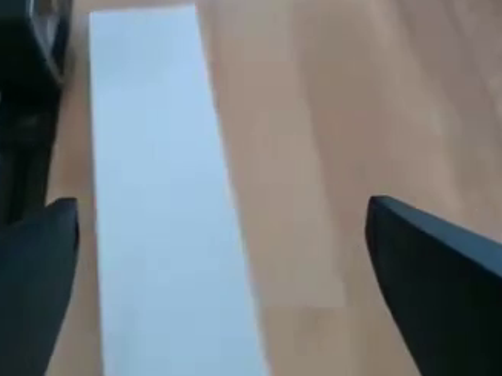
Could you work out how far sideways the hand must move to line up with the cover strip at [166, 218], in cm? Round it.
Left 2 cm.
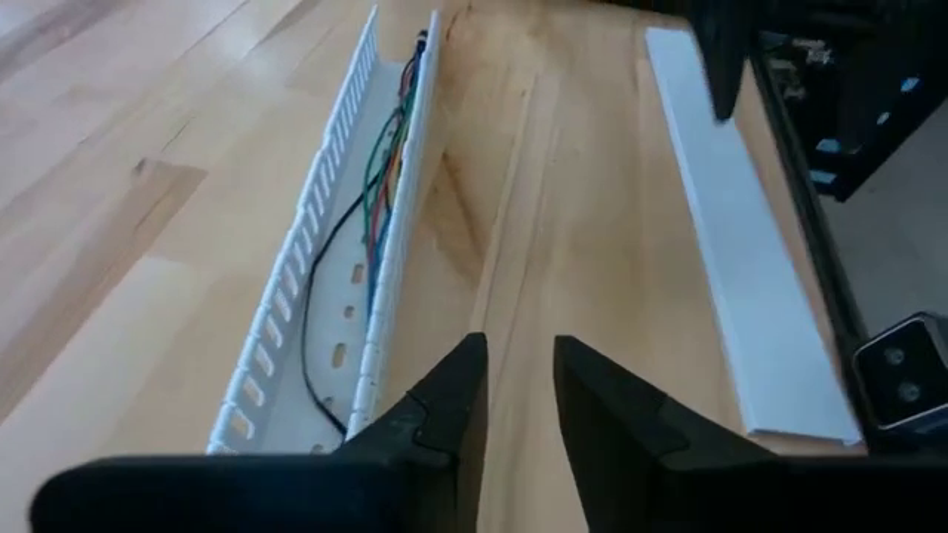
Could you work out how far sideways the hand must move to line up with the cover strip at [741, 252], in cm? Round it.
Right 16 cm.
